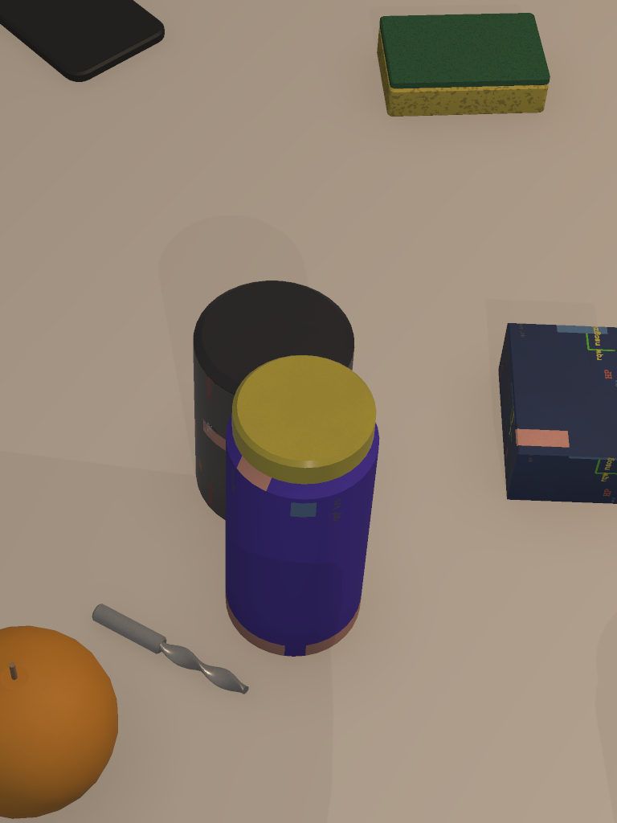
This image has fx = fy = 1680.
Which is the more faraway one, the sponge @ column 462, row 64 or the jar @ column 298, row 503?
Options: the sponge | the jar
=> the sponge
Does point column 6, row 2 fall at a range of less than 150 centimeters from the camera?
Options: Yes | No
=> Yes
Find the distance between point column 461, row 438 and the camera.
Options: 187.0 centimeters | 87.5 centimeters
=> 87.5 centimeters
